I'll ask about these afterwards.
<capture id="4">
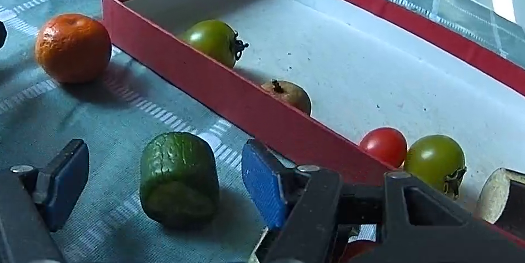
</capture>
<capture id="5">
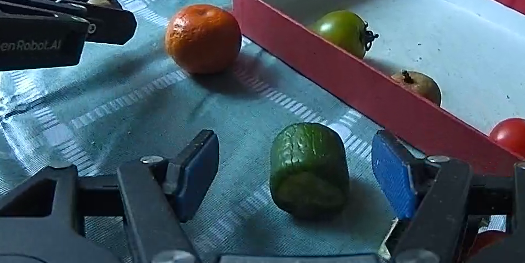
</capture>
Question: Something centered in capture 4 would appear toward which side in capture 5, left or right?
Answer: right

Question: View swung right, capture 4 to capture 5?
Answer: no

